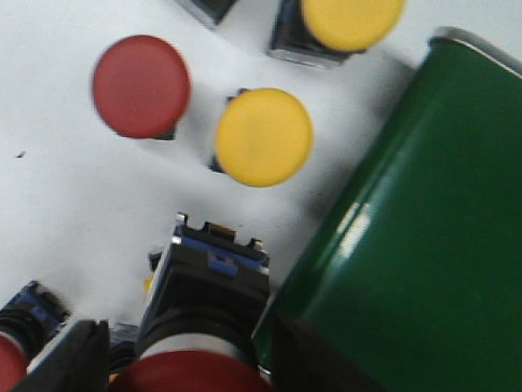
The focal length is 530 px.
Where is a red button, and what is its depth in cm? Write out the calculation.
Location: (140, 83)
Opposite edges: (141, 36), (141, 137)
Size in pixels = 137 − 36 = 101 px
Actual size ≈ 3.7 cm
Depth = focal length × actual size / size in pixels = 530 × 3.7 / 101 = 19.4 cm
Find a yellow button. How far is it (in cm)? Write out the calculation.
Location: (263, 143)
Opposite edges: (241, 182), (286, 93)
Size in pixels = √((286 − 241)² + (182 − 93)²) = 100 px
Actual size ≈ 3.8 cm
Depth = focal length × actual size / size in pixels = 530 × 3.8 / 100 = 20.1 cm
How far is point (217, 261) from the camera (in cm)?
14.5
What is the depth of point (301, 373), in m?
0.11
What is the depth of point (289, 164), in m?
0.21
